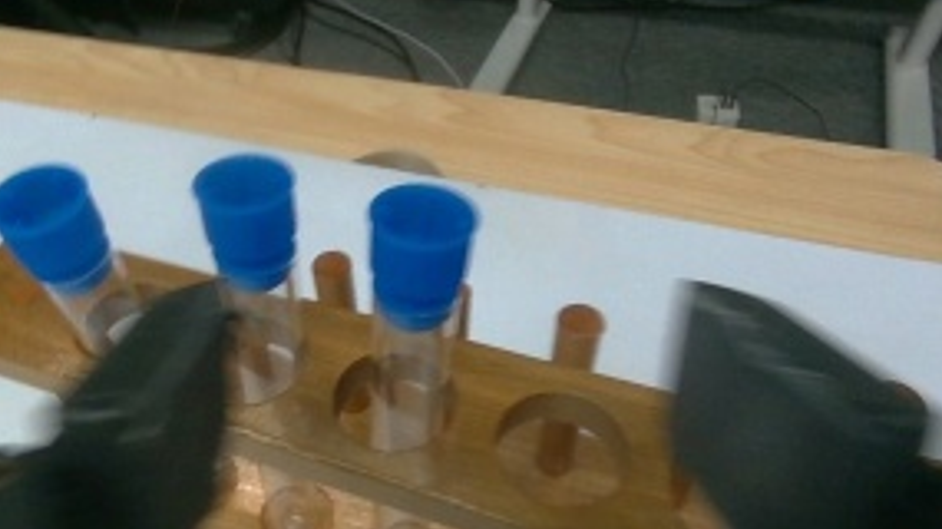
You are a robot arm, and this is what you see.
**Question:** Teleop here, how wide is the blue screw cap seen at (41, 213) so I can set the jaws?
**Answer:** I'd say 0.014 m.

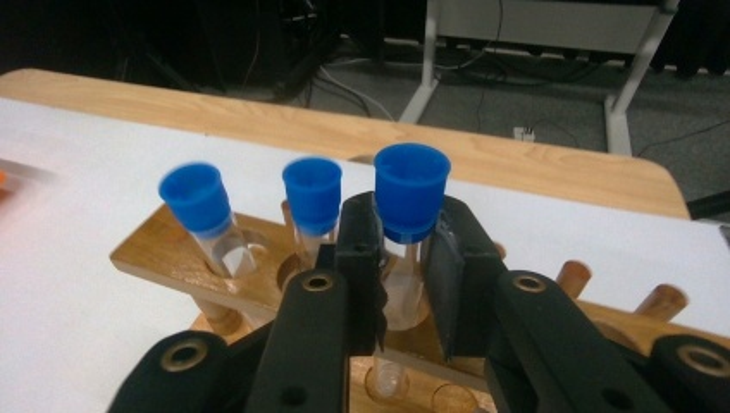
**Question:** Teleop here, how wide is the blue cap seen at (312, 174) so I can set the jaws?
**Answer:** I'd say 0.014 m.

